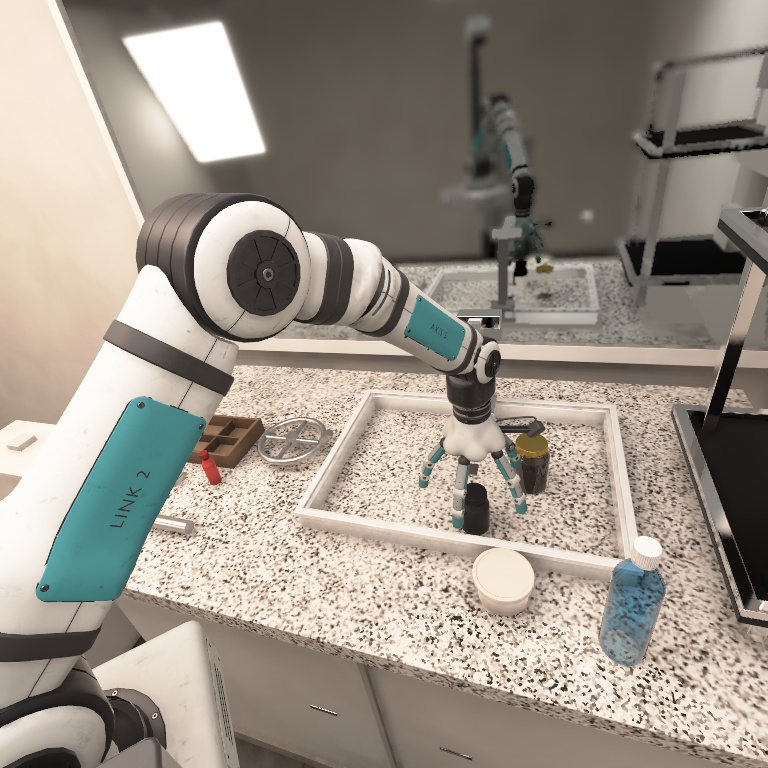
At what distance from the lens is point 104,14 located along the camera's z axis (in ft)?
3.79

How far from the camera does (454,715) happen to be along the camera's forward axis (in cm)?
84.8

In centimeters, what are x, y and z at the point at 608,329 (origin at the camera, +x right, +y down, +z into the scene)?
(59.9, -14.5, 119.9)

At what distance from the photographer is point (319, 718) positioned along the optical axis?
1090 mm

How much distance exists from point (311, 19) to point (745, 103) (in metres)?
0.93

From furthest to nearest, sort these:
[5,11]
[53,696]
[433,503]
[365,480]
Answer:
[5,11], [365,480], [433,503], [53,696]

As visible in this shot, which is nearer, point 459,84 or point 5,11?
point 459,84

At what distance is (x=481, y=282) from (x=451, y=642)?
2.906 ft

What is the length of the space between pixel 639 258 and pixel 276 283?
1.06m

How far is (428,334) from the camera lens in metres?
0.51

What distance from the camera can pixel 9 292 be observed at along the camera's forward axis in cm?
201.3

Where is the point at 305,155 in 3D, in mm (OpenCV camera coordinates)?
(-208, -607, 1194)

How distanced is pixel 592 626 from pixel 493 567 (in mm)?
160

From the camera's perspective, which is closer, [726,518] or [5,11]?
[726,518]

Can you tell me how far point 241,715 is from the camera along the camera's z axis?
1.28 m

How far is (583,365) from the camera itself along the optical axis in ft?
4.48

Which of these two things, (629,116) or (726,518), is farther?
(629,116)

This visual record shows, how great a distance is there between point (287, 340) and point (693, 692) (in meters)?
1.33

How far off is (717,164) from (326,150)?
0.89 meters

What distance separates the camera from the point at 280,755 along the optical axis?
4.387ft

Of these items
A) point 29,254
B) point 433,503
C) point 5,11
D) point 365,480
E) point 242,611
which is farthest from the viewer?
point 29,254

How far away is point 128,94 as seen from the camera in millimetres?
1252

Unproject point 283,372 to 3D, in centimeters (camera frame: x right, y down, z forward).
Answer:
(-32.9, -3.8, 147.0)
